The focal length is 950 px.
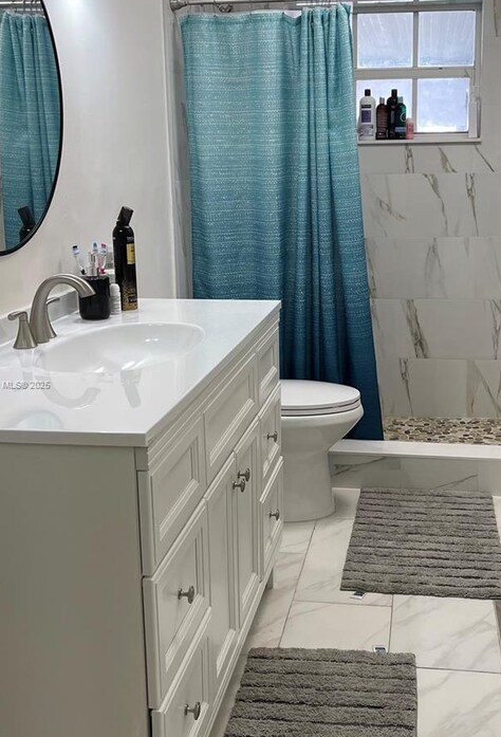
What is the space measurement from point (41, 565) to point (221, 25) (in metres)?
2.55

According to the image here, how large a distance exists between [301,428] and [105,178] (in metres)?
1.05

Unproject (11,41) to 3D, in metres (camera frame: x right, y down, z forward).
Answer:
(-0.53, -0.73, 2.14)

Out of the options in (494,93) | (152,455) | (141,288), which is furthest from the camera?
(494,93)

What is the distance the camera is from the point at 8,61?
83.7 inches

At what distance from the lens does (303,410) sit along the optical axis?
3.20 m

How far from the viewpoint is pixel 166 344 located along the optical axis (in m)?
2.29

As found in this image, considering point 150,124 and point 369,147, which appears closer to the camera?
point 150,124

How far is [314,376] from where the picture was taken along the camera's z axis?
12.2ft

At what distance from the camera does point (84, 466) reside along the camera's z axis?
146cm

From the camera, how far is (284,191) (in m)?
3.59

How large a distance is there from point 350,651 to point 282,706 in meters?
0.30

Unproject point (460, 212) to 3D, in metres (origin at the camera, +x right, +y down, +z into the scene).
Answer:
(0.92, -0.69, 4.20)

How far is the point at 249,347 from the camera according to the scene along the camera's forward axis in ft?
7.41

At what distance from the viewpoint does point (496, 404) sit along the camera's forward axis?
14.3 feet

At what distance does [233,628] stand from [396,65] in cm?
291

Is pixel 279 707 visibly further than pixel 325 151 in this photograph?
No

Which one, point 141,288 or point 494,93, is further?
point 494,93

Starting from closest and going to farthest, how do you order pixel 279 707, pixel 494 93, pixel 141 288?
pixel 279 707, pixel 141 288, pixel 494 93

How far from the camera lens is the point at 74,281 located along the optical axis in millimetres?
2087

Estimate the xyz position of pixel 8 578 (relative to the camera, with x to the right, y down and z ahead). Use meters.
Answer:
(-0.38, 0.33, 1.50)

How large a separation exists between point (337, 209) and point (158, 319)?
1.38m

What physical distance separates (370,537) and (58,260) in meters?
1.42
